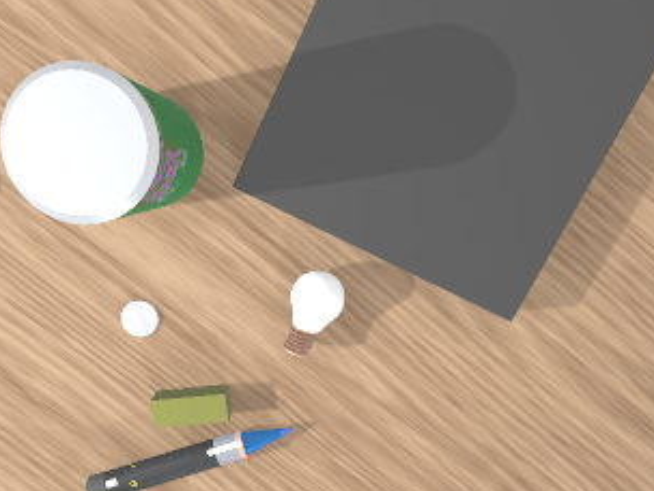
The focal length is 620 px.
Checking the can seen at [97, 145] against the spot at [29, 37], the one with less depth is the can seen at [97, 145].
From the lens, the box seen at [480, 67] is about 34.7 centimetres away.
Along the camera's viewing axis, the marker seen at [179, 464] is 37.8 centimetres out.
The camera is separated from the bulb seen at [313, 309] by 35.5 centimetres.
